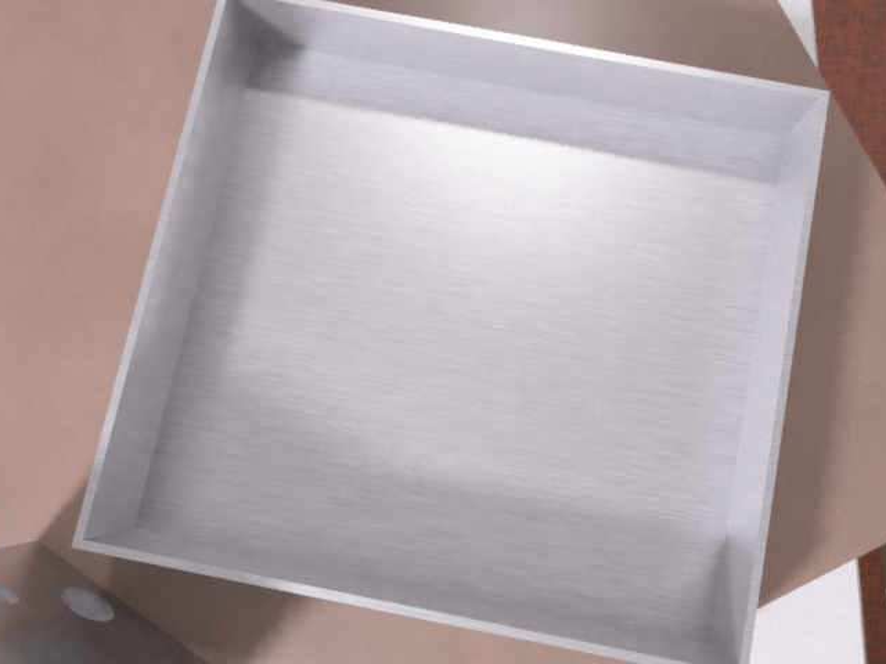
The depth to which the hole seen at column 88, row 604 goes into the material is 0.8 cm.
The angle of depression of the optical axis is 81 deg.
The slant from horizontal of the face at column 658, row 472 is 0 deg.
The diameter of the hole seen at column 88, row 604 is 2.2 cm.
